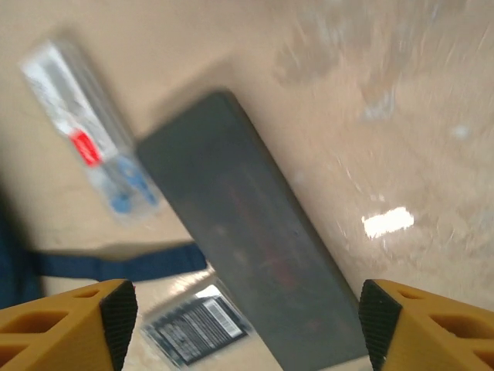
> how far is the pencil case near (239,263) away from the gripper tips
roughly 103 mm
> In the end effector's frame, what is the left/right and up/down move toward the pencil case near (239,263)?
left: 7 mm, then down: 58 mm
